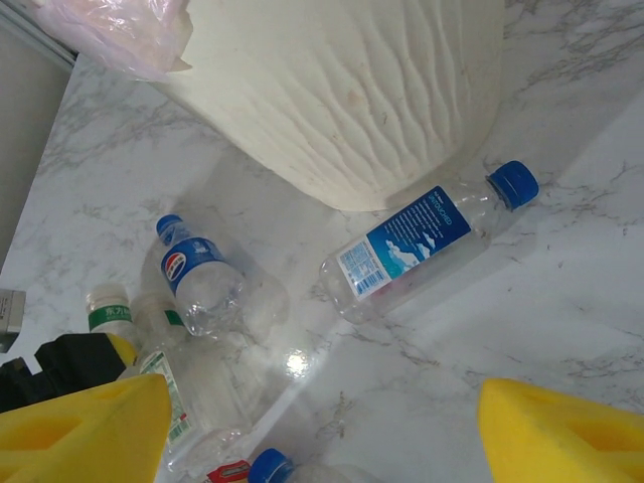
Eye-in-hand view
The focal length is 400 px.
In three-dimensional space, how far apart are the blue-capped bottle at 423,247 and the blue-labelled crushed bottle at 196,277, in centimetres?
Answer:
19.3 cm
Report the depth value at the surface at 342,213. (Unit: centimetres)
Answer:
36.5 cm
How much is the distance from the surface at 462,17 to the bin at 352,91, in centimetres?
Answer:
6.6 cm
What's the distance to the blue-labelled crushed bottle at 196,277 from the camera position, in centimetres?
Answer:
34.1 cm
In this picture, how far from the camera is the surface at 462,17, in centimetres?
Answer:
19.9 cm
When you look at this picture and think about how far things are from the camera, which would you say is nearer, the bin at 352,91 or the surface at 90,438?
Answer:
the surface at 90,438
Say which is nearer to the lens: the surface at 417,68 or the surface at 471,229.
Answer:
the surface at 417,68
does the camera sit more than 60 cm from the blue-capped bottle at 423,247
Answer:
no
